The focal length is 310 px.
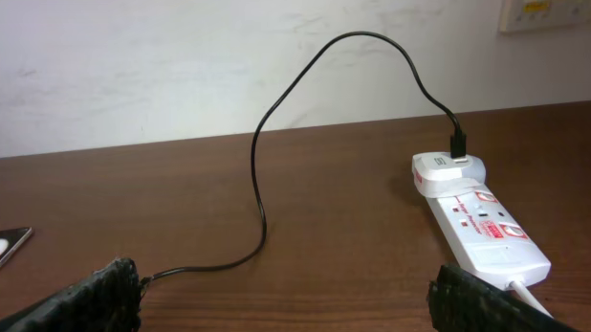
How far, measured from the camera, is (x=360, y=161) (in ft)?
1.577

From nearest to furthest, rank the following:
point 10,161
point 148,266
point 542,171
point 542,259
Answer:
point 542,259 < point 148,266 < point 542,171 < point 10,161

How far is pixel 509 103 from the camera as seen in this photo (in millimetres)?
595

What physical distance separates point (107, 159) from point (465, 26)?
70.8 centimetres

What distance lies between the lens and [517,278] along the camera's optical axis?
0.837 ft

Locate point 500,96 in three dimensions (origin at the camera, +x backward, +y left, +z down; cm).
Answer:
(-58.9, -38.8, -13.2)

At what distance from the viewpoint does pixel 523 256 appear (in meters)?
0.264

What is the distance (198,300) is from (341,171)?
0.853ft

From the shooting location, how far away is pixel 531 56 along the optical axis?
553 mm

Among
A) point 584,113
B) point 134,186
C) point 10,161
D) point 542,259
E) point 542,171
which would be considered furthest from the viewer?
point 10,161

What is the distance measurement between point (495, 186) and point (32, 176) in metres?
0.784

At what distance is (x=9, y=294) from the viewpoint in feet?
1.078

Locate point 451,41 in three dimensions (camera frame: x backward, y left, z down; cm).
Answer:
(-54.6, -27.5, -21.9)

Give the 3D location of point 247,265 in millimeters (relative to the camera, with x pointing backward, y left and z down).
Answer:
(-324, 51, 104)

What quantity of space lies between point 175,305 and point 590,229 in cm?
41.3

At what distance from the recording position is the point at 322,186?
1.417 ft

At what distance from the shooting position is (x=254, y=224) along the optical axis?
14.93 inches

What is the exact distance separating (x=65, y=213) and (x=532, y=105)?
0.824 metres

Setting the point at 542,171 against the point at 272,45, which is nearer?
the point at 542,171

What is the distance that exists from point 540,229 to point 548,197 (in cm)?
6.5

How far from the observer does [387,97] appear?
23.56 inches

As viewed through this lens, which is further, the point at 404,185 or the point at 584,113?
the point at 584,113

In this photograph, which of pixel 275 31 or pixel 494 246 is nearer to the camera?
pixel 494 246
